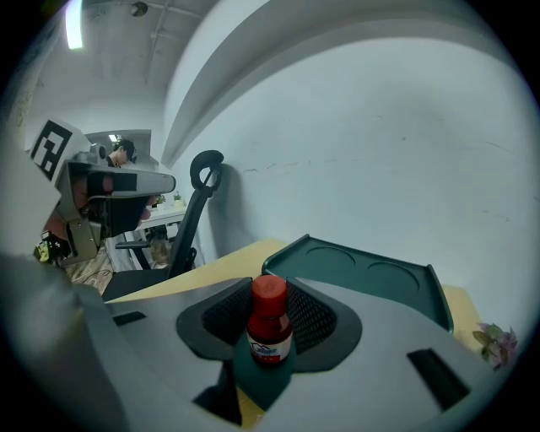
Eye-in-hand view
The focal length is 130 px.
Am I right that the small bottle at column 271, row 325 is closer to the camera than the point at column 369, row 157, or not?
Yep
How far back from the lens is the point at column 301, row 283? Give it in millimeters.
~92 mm
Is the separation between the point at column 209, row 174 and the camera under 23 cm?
Nope
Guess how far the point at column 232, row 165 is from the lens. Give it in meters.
~0.538 m
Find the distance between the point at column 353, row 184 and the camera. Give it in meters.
~0.252 m
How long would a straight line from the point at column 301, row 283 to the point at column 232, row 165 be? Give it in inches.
~22.0 in
